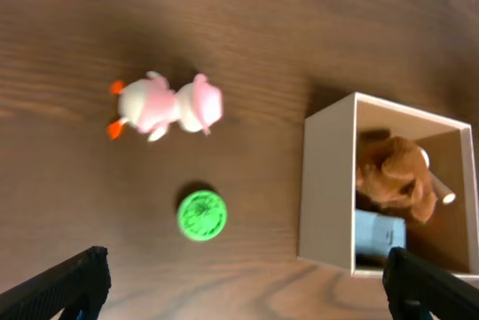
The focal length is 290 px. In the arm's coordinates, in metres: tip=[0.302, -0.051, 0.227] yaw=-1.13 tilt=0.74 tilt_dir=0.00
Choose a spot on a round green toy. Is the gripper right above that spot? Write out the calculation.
Round green toy: pixel (201, 212)
Where the gripper would land: (162, 230)
Error right in the image ≈ 0.037 m
Error up in the image ≈ 0.020 m
Image right, in the arm's axes = (cos(yaw), sin(yaw)) = (cos(-1.13), sin(-1.13)) = (0.427, -0.904)
Image up, in the arm's axes = (-sin(yaw), cos(yaw)) = (0.904, 0.427)
Move = error right * image right + error up * image up = 0.037 * (0.427, -0.904) + 0.020 * (0.904, 0.427) = (0.034, -0.025) m
Target = tip + move = (0.302, -0.051) + (0.034, -0.025) = (0.336, -0.076) m
Distance to move = sqrt(0.034^2 + (-0.025)^2) = 0.042 m
Lined up (within 0.02 m)? 0.042 >= 0.02, so no
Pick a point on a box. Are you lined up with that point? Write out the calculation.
Box: pixel (444, 241)
Where the gripper would land: (162, 230)
Error right in the image ≈ 0.344 m
Error up in the image ≈ -0.012 m
Image right, in the arm's axes = (cos(yaw), sin(yaw)) = (cos(-1.13), sin(-1.13)) = (0.427, -0.904)
Image up, in the arm's axes = (-sin(yaw), cos(yaw)) = (0.904, 0.427)
Move = error right * image right + error up * image up = 0.344 * (0.427, -0.904) + (-0.012) * (0.904, 0.427) = (0.136, -0.316) m
Target = tip + move = (0.302, -0.051) + (0.136, -0.316) = (0.438, -0.367) m
Distance to move = sqrt(0.136^2 + (-0.316)^2) = 0.344 m
Lined up (within 0.02 m)? 0.344 >= 0.02, so no
